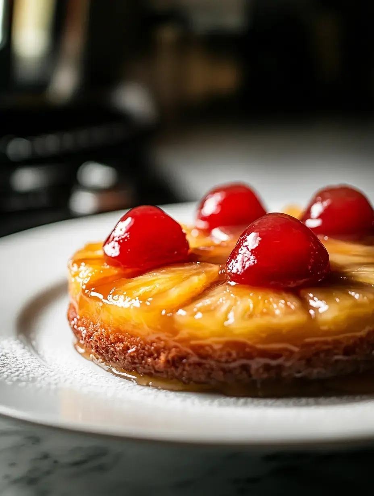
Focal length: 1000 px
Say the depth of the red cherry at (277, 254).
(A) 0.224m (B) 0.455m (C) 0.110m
A
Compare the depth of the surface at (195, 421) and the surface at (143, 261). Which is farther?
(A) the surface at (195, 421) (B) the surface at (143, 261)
B
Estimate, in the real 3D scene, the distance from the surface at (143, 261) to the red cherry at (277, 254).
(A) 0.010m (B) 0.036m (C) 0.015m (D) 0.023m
B
